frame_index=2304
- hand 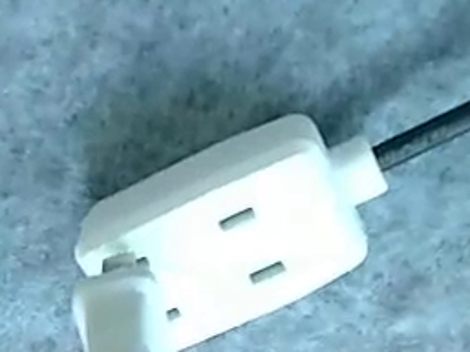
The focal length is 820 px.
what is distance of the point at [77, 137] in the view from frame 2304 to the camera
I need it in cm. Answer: 15.6 cm
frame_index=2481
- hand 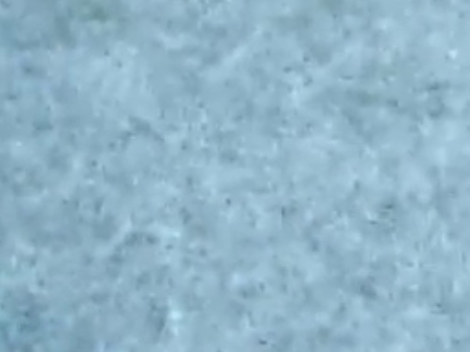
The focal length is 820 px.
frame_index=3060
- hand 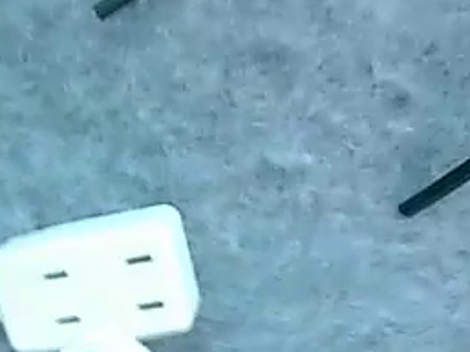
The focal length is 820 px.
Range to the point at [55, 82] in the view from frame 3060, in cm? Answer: 20.7 cm
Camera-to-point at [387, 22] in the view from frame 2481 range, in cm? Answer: 18.5 cm
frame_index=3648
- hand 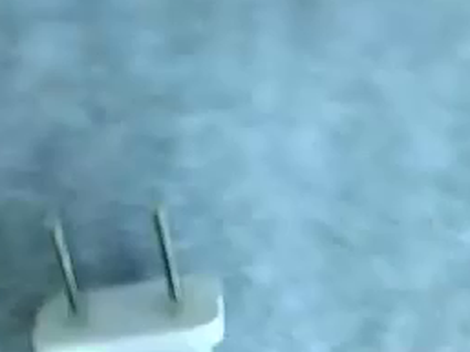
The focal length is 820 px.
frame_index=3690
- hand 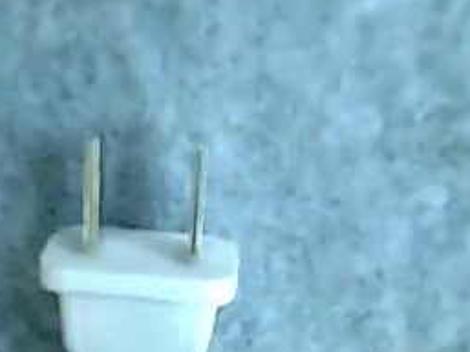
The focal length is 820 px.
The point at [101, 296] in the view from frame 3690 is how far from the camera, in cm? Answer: 9.6 cm
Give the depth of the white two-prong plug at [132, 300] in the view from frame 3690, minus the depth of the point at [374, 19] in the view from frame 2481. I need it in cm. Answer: -8.9 cm
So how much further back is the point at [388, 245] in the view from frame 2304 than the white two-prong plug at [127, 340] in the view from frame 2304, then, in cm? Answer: 3.9 cm
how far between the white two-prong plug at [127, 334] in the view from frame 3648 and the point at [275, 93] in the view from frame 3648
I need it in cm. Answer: 3.6 cm
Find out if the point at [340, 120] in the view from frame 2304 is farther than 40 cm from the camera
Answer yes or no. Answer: No
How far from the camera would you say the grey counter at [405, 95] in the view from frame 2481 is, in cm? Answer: 18.0 cm
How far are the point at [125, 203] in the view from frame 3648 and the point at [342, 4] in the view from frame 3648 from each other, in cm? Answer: 3.7 cm
